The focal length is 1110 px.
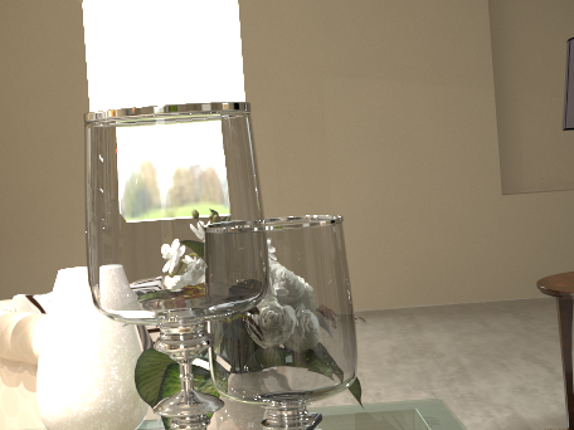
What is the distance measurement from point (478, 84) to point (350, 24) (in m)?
0.82

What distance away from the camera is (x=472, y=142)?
645 centimetres

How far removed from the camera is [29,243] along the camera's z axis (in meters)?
6.38

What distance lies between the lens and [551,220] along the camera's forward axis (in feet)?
21.3

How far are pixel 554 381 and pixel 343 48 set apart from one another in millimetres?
2749

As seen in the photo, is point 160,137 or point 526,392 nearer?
point 160,137

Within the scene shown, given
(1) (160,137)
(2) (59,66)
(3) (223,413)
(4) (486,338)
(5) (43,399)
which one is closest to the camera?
(1) (160,137)

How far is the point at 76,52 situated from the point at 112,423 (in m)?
4.23

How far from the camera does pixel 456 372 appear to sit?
4.55 meters

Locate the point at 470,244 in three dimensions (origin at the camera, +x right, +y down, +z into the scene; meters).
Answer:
(1.06, 0.17, 6.48)

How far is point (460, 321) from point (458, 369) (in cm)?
125

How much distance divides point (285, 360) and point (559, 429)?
206cm

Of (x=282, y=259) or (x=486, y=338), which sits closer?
(x=282, y=259)

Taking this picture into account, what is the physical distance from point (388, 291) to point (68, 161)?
1.99m

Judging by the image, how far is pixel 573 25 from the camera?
6585 mm

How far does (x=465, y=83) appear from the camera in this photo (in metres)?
6.43

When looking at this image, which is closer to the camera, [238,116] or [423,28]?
[238,116]

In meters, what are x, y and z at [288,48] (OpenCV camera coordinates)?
(0.01, -0.96, 6.38)

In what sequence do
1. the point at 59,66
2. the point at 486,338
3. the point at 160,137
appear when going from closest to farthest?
the point at 160,137
the point at 486,338
the point at 59,66

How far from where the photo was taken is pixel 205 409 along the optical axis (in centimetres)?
153

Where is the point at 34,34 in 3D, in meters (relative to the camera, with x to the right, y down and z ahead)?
(-1.45, -1.04, 6.32)

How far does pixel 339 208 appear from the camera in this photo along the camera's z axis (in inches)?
253

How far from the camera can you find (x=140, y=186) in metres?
1.43
